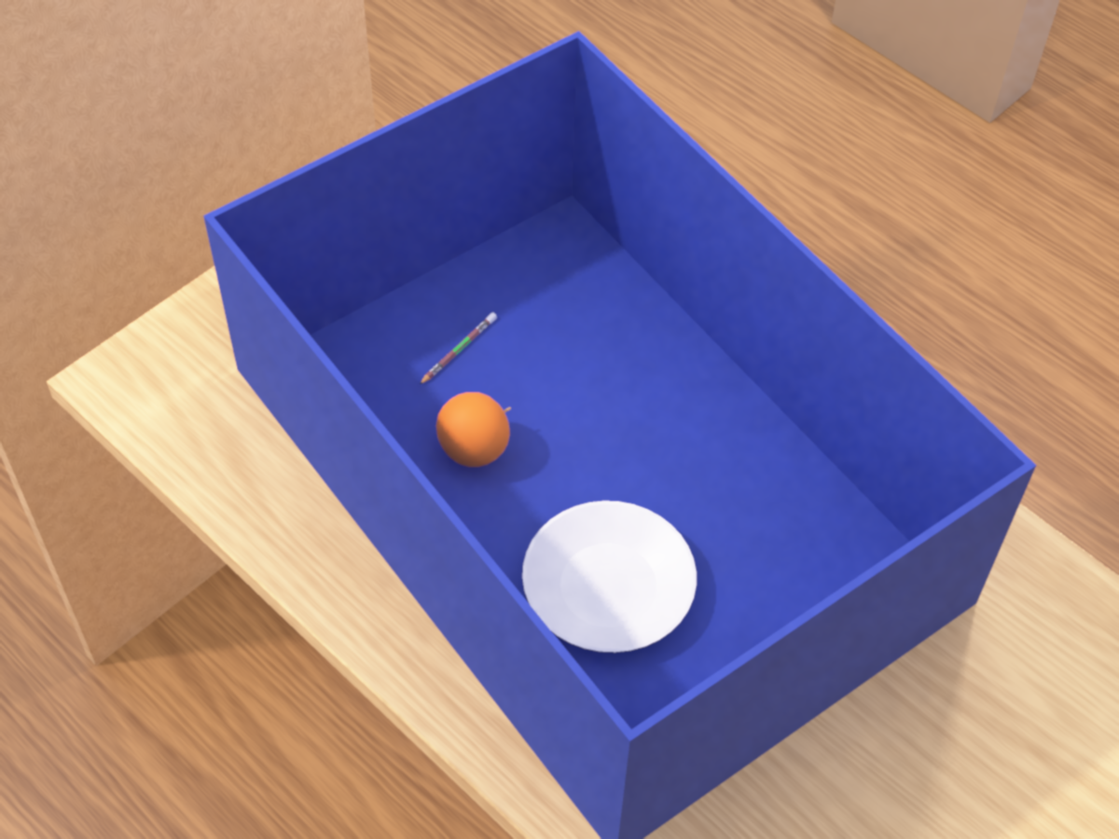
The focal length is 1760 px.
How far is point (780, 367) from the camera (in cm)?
162.5
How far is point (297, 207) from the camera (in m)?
1.562
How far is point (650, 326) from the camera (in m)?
1.720
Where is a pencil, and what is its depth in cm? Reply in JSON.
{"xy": [459, 347], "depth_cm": 169.2}
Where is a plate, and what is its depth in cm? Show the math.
Pixel: (609, 576)
Edges: (523, 576), (695, 576)
Apparent size = 695 - 523 = 172 px
Physical size ≈ 15.0 cm
Distance = focal length × physical size / apparent size = 1760 × 15.0 / 172 = 153.5 cm
